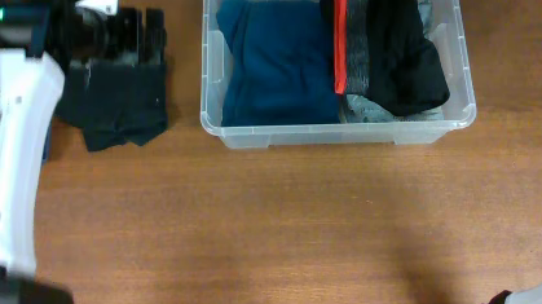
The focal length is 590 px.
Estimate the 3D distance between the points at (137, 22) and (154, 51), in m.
0.039
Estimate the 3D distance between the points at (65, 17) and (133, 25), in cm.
16.0
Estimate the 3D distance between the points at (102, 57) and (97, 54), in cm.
2.0
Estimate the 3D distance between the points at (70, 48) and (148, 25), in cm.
18.0
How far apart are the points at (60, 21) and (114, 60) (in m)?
0.170
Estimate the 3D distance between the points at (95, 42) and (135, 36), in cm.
6.1
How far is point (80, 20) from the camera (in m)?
0.541
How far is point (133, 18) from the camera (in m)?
0.661
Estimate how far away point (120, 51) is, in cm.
66.5
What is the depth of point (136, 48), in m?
0.662
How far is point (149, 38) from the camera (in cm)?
68.1
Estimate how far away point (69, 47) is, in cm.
51.0
